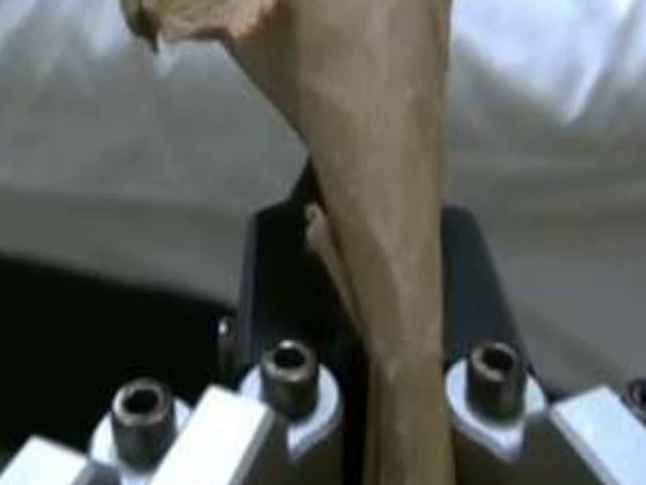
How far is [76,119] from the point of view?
0.464m

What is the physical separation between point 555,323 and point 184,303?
0.268m

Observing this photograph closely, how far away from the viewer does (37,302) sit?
53.6cm

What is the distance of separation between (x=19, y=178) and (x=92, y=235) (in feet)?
0.185

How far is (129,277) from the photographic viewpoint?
1.722 ft

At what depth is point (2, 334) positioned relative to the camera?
1.775ft

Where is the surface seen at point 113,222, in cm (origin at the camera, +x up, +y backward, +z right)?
(1.1, -49.4, -14.6)

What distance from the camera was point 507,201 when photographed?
1.611 feet

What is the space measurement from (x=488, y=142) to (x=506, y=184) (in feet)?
0.086

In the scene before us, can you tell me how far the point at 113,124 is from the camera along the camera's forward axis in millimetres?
466

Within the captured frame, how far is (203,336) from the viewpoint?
54.7 cm

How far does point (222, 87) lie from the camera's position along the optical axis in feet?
1.505

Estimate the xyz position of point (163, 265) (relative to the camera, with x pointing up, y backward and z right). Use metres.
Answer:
(-0.012, -0.511, -0.115)

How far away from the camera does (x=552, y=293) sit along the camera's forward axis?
509mm

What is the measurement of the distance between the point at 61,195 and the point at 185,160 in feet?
0.292

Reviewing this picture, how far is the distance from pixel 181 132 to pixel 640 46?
0.304 meters

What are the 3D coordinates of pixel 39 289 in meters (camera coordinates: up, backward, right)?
(-0.026, -0.533, -0.213)

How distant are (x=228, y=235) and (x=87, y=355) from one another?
140mm
